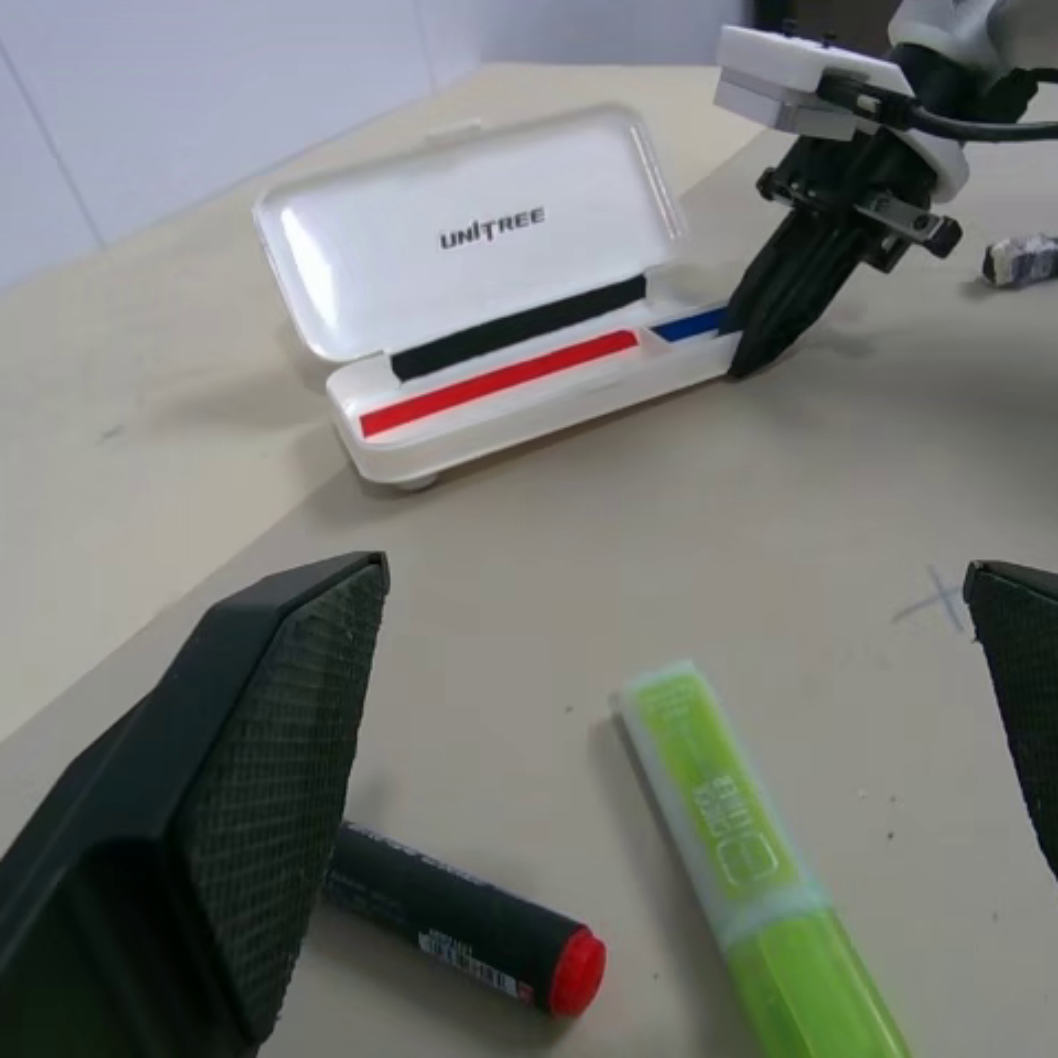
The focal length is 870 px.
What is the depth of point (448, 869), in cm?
19.6
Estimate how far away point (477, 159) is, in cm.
39.1
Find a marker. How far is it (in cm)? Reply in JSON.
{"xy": [459, 924], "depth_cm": 18.3}
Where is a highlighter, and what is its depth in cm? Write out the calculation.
Pixel: (743, 884)
Edge pixels: (702, 906), (797, 855)
Apparent size = sqrt((797 - 702)^2 + (906 - 855)^2) = 108 px
Real size ≈ 2.3 cm
Depth = focal length * real size / apparent size = 870 * 2.3 / 108 = 18.5 cm
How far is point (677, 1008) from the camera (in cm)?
17.4
